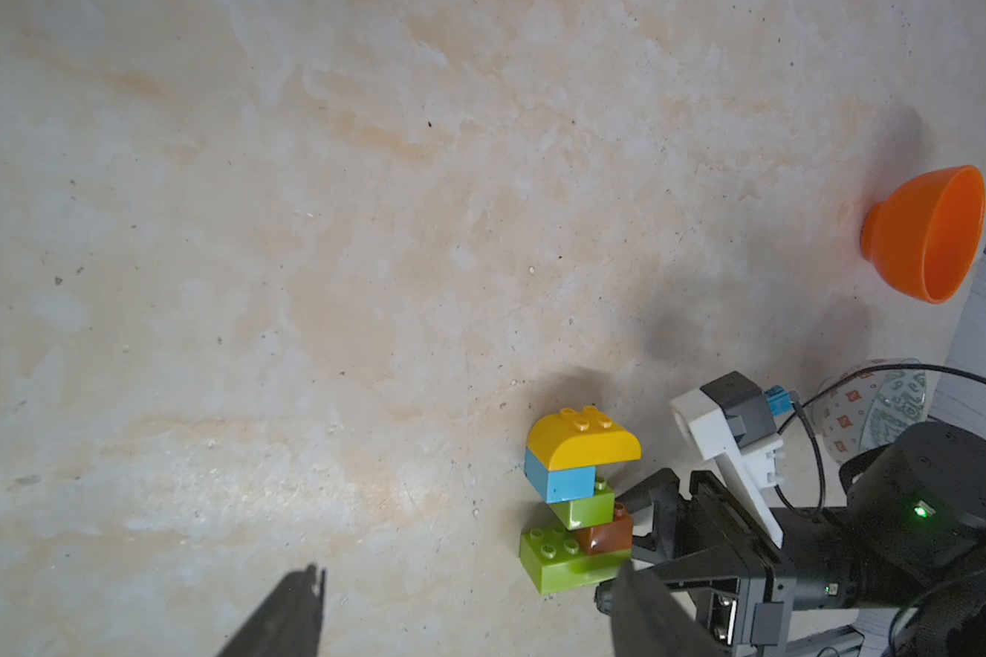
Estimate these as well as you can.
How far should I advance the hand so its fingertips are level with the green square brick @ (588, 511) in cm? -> 16.2 cm
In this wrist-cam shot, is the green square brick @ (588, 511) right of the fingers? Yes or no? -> yes
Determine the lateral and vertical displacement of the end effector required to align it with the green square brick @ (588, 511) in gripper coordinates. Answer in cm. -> 8.6 cm right, 16.5 cm down
